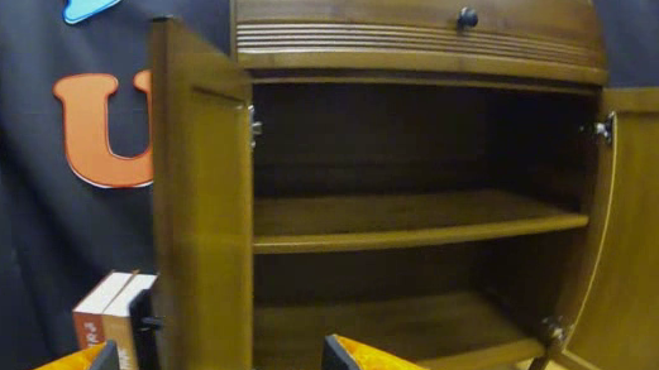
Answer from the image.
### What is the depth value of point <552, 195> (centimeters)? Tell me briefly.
Looks like 64.3 centimetres.

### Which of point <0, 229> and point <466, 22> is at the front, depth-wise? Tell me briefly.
Pretty sure it's point <466, 22>.

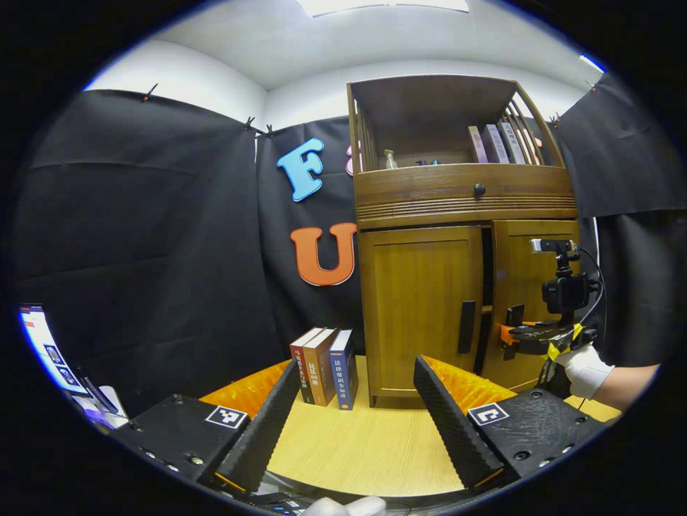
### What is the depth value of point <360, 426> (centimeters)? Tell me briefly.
Looks like 48.7 centimetres.

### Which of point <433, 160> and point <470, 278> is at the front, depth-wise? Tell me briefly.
Pretty sure it's point <470, 278>.

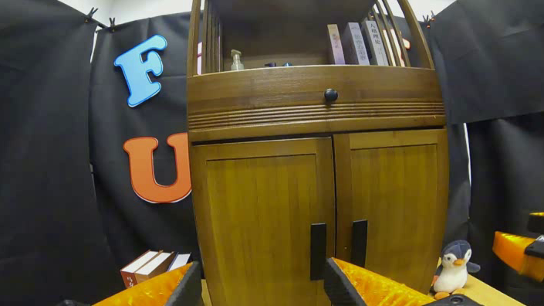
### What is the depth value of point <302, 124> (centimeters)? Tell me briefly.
Looks like 43.5 centimetres.

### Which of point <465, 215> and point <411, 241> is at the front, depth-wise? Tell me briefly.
Pretty sure it's point <411, 241>.

